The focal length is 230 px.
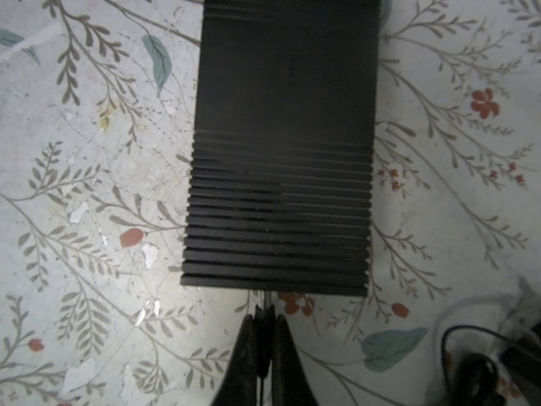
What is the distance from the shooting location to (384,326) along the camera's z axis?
0.360 ft

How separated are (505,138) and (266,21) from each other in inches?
4.94

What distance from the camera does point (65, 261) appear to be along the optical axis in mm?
102

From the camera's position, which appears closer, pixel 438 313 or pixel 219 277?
pixel 219 277

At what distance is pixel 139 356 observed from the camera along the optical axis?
103mm

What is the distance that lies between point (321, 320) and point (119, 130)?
4.91 inches

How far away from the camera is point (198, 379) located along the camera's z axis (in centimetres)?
10.5

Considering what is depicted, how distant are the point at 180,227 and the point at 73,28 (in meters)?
0.100

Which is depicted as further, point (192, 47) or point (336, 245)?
point (192, 47)

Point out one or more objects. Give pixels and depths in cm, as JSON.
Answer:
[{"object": "switch", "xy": [279, 158], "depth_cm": 8.1}, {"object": "plug", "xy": [263, 311], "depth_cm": 9.3}]

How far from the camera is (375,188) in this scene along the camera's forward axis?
0.361ft

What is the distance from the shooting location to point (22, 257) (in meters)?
0.101

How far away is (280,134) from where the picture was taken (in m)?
0.081

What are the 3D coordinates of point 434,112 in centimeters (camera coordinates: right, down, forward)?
(8.0, -4.2, 11.2)

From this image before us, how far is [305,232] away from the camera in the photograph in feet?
0.267

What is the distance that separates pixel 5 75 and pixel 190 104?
0.280ft

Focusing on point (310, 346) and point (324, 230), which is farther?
point (310, 346)

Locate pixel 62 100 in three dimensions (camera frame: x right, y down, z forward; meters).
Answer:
(-0.096, -0.044, 0.102)
